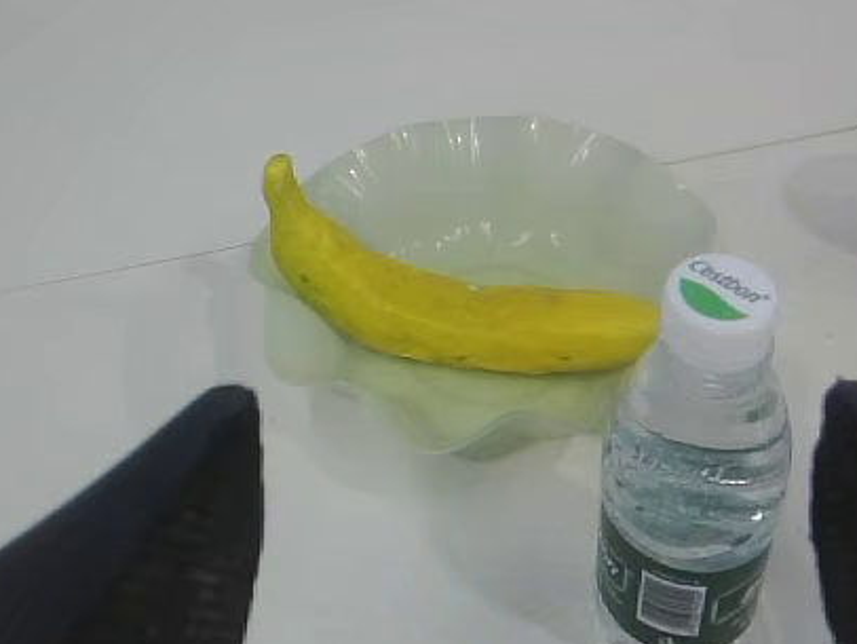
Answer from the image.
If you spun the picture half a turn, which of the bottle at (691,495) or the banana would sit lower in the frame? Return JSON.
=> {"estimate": "the banana"}
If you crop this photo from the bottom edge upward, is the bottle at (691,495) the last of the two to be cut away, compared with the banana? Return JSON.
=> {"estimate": "no"}
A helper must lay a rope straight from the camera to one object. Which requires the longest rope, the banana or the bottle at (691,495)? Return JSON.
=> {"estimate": "the banana"}
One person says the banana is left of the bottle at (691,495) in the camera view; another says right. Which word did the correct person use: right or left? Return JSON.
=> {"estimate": "left"}
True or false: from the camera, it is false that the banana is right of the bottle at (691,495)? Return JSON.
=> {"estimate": "true"}
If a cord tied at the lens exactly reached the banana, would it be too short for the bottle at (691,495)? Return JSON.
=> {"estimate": "no"}
